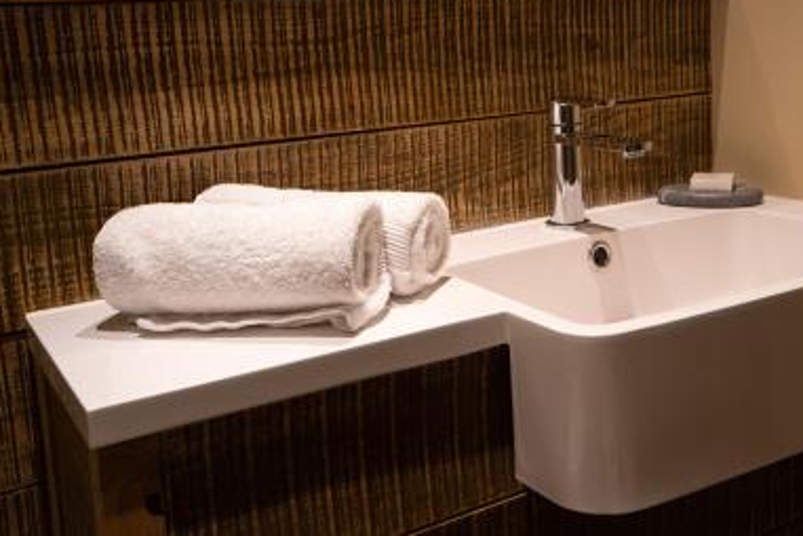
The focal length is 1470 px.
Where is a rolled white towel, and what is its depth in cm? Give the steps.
Position in the image: (245, 262)
Opposite edges: (93, 262), (384, 266)
Apparent span = √((384 - 93)² + (266 - 262)²) = 291 px
True span ≈ 27.3 cm
Distance = focal length · true span / apparent span = 1470 · 27.3 / 291 = 137.9 cm
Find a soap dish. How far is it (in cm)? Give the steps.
Position in the image: (709, 197)
Opposite edges: (656, 197), (761, 197)
Apparent span = 761 - 656 = 105 px
True span ≈ 13.7 cm
Distance = focal length · true span / apparent span = 1470 · 13.7 / 105 = 191.8 cm
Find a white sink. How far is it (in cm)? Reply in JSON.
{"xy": [584, 345], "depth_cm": 134.3}
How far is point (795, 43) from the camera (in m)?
1.891
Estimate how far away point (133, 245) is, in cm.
139.0
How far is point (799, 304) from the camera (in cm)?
145.9
